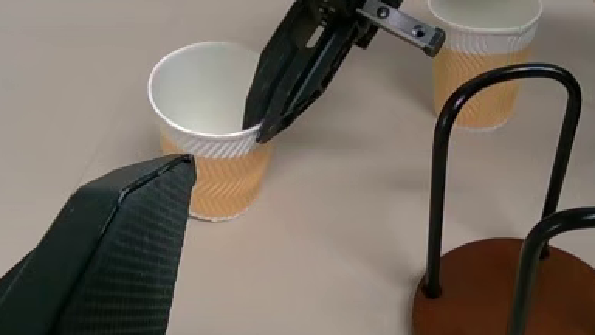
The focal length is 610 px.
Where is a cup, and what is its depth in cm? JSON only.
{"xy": [208, 158], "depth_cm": 33.0}
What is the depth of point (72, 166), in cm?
40.8
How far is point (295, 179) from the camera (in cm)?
38.5
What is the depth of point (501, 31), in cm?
39.4
